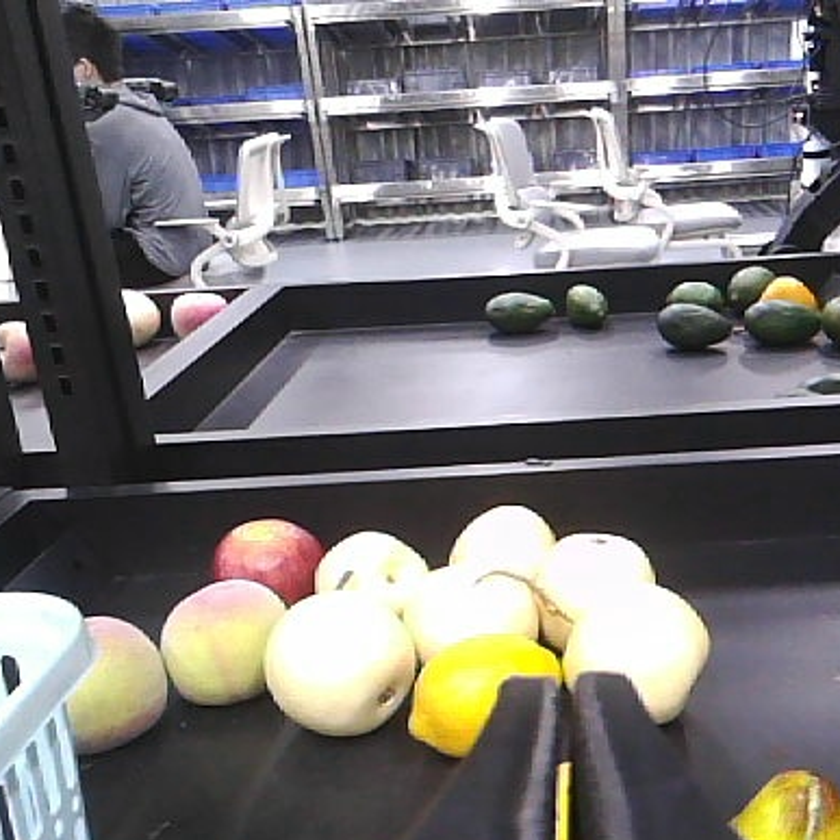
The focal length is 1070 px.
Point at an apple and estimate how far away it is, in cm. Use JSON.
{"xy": [211, 641], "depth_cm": 65.0}
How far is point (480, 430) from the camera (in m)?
0.930
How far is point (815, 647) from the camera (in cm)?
69.4
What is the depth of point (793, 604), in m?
0.750
